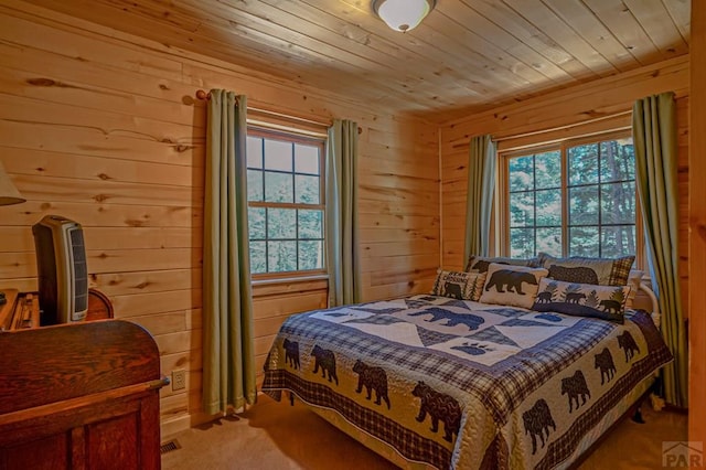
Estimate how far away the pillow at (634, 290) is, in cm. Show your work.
Endpoints: (636, 269), (629, 307)
True span ~ 25.8 cm
Span in pixels = sqrt((636 - 629)**2 + (307 - 269)**2) = 39 px
Focal length ~ 380 px
Depth = focal length * true span / span in pixels = 380 * 25.8 / 39 = 251.4 cm
